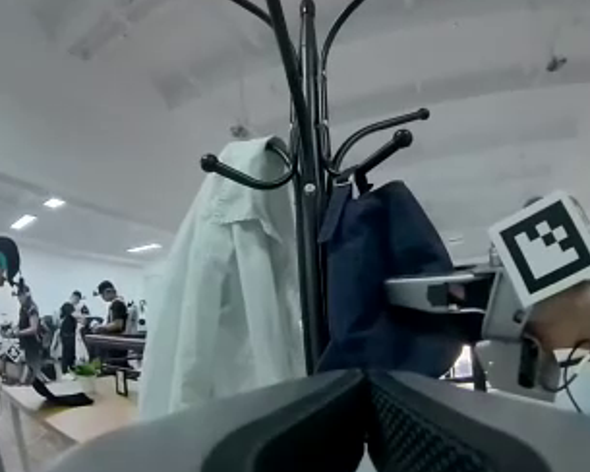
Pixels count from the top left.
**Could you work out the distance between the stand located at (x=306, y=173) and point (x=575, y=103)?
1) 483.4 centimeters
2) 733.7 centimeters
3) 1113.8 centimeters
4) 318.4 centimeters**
1

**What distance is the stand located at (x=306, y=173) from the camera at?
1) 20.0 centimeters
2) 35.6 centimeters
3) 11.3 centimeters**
2

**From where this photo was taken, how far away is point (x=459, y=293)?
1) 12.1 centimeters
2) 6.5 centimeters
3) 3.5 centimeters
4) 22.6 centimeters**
4

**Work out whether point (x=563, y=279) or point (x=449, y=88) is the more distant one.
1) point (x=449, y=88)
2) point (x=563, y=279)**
1

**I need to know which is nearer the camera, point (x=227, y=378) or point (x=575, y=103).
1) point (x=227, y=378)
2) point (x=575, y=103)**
1

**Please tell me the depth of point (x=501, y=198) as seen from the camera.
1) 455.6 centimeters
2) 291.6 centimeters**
1

